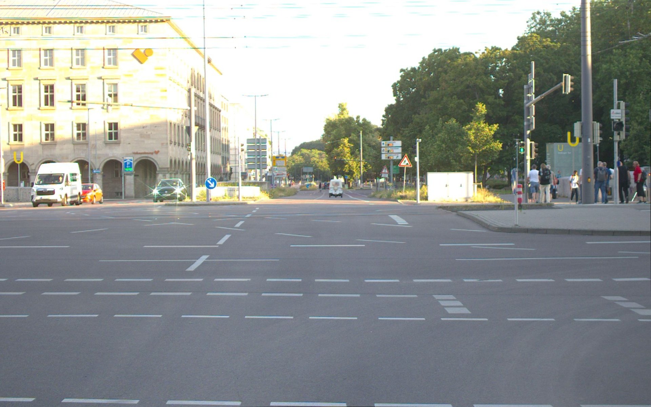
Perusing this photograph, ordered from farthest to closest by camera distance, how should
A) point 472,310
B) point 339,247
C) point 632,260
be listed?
point 339,247, point 632,260, point 472,310

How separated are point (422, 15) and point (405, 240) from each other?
1620cm

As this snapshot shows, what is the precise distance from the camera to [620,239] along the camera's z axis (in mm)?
23775

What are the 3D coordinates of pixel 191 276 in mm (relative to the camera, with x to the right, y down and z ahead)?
(-1917, 1119, 16912)

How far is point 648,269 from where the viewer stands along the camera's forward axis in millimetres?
17707

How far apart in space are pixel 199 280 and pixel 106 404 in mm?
8575

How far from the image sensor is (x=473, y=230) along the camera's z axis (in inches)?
1065

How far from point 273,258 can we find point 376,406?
12.1 metres

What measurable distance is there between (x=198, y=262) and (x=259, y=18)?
20.6 m

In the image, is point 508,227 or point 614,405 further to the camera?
point 508,227

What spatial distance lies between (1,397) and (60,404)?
482mm

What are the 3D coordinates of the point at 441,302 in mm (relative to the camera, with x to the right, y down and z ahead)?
(1429, 1229, 13997)

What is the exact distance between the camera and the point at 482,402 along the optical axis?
8.09 meters

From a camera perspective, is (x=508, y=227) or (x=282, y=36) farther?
(x=282, y=36)

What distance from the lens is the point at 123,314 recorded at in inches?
493

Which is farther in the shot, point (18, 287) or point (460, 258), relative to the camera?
point (460, 258)

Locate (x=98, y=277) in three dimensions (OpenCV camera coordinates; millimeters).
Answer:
(-3231, 1123, 16704)

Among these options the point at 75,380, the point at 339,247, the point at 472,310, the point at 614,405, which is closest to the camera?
the point at 614,405

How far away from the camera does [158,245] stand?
76.5 ft

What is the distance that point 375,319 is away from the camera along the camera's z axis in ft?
40.3

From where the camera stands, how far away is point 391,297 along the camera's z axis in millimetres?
14579

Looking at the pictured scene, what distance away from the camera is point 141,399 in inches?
316

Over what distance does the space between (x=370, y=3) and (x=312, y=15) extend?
354cm
